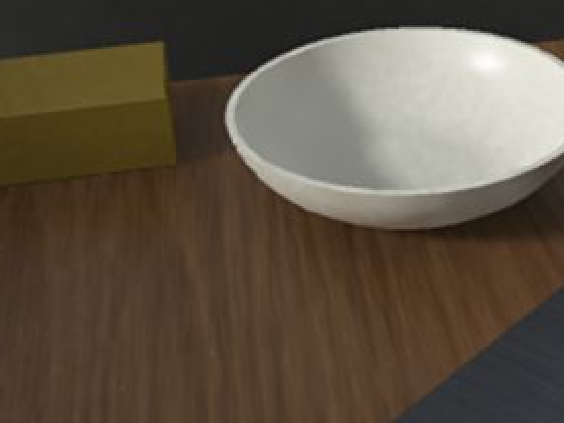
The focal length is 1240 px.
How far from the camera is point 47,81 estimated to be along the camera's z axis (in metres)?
0.521

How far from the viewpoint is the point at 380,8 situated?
0.902 metres

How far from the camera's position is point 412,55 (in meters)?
0.533

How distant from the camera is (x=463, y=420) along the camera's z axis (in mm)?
354

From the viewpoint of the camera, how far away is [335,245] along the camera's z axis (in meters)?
0.457

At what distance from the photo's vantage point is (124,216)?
488mm
